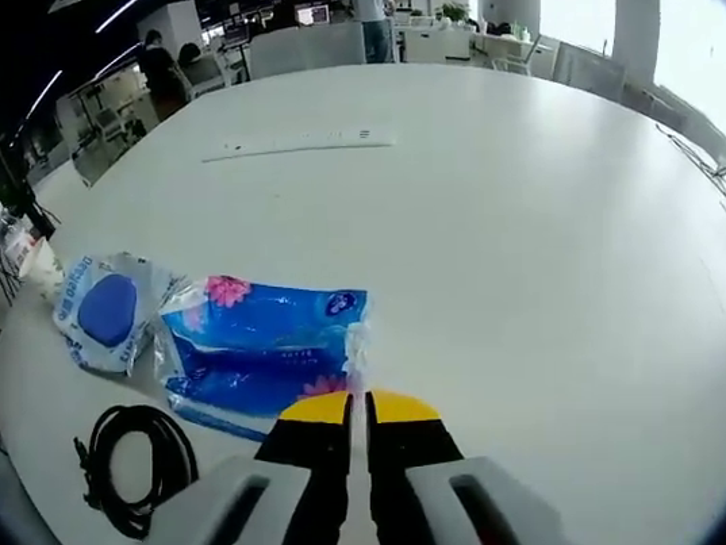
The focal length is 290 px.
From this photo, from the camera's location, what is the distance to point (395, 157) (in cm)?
32.9

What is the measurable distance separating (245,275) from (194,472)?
0.554 ft

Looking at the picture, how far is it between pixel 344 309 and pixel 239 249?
142 millimetres

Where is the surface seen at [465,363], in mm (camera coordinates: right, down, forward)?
(67, 59, 171)

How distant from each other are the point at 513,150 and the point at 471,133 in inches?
2.77

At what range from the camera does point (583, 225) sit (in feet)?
0.770

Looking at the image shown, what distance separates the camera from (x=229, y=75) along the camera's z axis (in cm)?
205.3

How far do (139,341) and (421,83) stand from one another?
0.709 meters

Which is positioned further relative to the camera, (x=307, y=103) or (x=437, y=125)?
(x=307, y=103)

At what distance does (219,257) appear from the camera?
9.86 inches

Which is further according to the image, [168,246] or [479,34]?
[479,34]

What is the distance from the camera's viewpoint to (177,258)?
257mm

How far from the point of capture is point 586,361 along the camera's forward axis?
0.504 ft

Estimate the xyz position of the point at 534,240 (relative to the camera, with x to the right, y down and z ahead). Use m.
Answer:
(0.159, -0.029, 0.229)

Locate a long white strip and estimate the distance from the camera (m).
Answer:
[298,146], 0.375 m

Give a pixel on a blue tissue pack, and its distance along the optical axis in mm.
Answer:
[258,348], 158 mm

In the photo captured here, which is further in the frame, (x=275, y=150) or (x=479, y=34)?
(x=479, y=34)

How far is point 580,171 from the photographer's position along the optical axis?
0.977ft

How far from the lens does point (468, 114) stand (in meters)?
0.414
